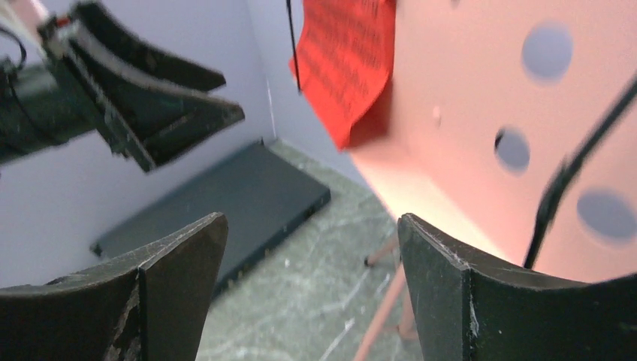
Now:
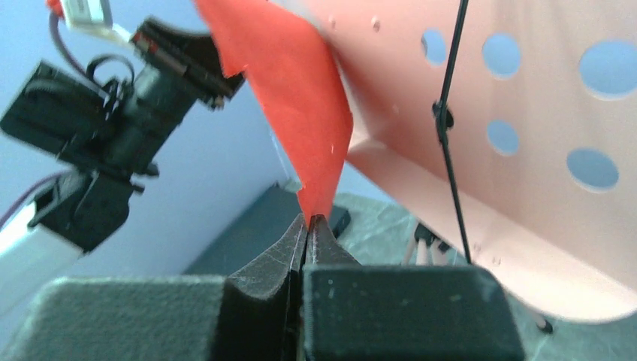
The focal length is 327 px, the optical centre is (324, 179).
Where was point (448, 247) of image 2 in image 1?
hidden
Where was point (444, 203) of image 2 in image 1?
hidden
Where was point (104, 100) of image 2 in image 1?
moved
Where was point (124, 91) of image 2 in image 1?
moved
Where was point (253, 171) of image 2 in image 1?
hidden
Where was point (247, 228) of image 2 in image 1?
[219, 181]
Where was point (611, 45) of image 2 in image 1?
out of view
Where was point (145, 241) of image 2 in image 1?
[102, 171]
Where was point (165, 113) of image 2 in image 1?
moved
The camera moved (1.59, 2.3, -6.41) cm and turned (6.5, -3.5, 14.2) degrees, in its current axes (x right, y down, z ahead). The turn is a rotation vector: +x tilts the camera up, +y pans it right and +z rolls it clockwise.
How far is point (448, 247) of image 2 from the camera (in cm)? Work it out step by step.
Same point in image 1: hidden, so can't triangulate
Depth by eye ≈ 36.9 cm
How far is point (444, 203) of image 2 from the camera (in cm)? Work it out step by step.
Same point in image 1: hidden, so can't triangulate
Depth by eye ≈ 22.5 cm
